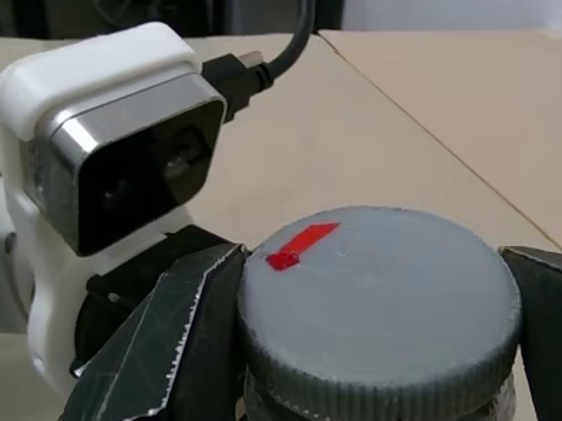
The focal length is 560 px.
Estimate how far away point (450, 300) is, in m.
0.089
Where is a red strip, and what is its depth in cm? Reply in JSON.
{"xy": [285, 259], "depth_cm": 9.9}
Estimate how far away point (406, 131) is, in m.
0.496
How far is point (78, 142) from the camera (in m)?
0.114
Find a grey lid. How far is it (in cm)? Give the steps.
Position in the image: (383, 327)
Edges: (241, 312), (518, 327)
Size in pixels = √((518 − 241)² + (327 − 312)²) = 277 px
Physical size ≈ 4.3 cm
Depth = focal length × physical size / size in pixels = 560 × 4.3 / 277 = 8.7 cm
